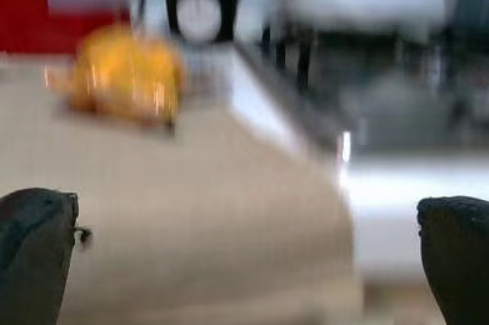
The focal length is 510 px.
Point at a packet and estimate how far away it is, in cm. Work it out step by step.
Location: (118, 71)
Endpoints: (73, 62), (182, 84)
Span in pixels = √((182 - 73)² + (84 - 62)²) = 111 px
True span ≈ 6.9 cm
Depth = focal length · true span / span in pixels = 510 · 6.9 / 111 = 31.7 cm
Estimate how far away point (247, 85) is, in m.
0.456
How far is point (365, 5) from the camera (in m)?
0.512
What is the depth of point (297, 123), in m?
0.341
